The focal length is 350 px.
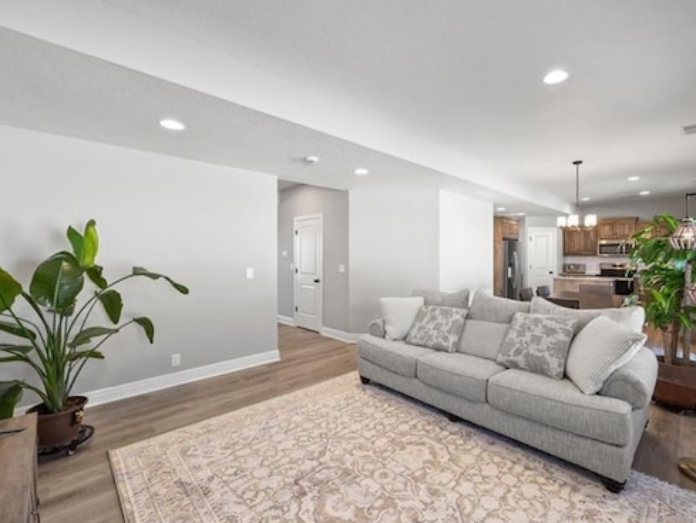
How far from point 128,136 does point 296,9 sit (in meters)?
2.07

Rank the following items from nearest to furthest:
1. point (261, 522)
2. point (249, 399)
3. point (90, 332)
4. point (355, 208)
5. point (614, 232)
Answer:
point (261, 522) < point (90, 332) < point (249, 399) < point (355, 208) < point (614, 232)

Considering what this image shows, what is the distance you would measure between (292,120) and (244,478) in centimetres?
243

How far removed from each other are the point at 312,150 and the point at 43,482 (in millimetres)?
2984

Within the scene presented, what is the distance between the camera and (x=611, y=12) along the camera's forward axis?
171 cm

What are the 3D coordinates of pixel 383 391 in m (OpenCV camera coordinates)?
(0.37, 1.26, 3.36)

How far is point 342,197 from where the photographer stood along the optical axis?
18.1ft

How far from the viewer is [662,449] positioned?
2.18 metres

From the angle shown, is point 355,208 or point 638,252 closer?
point 638,252

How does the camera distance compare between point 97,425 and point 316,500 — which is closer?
point 316,500

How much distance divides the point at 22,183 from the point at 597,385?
455 centimetres

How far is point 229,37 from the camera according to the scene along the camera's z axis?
7.21ft

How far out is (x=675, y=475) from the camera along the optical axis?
1.92 metres

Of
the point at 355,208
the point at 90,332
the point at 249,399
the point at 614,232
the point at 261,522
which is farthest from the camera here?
the point at 614,232

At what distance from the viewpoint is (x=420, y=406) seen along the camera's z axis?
118 inches

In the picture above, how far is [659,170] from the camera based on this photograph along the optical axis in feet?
15.2

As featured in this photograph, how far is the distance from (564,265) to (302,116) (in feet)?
26.5

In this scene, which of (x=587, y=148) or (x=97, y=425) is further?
(x=587, y=148)

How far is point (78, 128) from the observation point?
3.06 meters

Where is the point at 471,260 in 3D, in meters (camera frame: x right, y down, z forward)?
(2.15, -0.02, 5.72)

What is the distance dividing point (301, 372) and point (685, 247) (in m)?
3.74

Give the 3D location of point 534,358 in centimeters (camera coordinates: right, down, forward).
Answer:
(138, 71, 241)

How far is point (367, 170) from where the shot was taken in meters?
4.02
